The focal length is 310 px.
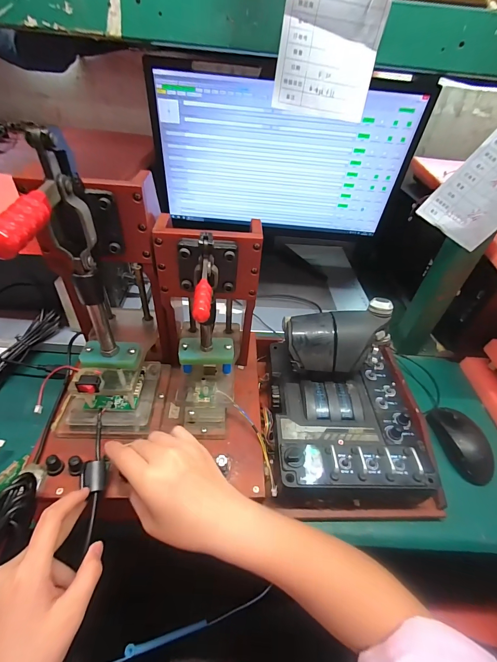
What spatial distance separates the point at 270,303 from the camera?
63.8 cm

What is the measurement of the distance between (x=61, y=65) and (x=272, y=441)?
860mm

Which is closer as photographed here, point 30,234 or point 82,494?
point 30,234

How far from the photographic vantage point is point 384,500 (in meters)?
0.375

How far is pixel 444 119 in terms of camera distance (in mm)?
699

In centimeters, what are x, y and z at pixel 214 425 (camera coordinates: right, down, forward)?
(-4.0, 11.1, 36.3)

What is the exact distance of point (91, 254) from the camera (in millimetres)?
279

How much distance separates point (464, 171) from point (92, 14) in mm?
457

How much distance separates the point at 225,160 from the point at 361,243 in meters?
0.416

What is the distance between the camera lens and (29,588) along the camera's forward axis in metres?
0.217

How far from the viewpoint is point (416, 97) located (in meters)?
0.529

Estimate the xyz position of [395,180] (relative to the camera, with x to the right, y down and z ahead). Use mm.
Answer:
(298, -305, 624)

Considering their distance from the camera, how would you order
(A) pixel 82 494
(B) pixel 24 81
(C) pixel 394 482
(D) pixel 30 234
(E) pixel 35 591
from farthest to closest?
1. (B) pixel 24 81
2. (C) pixel 394 482
3. (A) pixel 82 494
4. (E) pixel 35 591
5. (D) pixel 30 234

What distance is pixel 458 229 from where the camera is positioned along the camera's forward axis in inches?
16.73

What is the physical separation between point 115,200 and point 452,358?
611 millimetres

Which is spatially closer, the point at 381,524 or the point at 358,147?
the point at 381,524

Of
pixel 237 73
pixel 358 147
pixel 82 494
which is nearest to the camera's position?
pixel 82 494

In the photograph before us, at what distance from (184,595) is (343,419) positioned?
53.1 centimetres

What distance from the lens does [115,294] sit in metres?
0.549

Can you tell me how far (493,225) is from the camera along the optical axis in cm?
41.4

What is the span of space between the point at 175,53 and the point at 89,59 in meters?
0.289

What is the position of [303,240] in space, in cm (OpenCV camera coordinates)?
(15.3, -25.3, 86.2)

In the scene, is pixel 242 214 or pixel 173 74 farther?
pixel 242 214
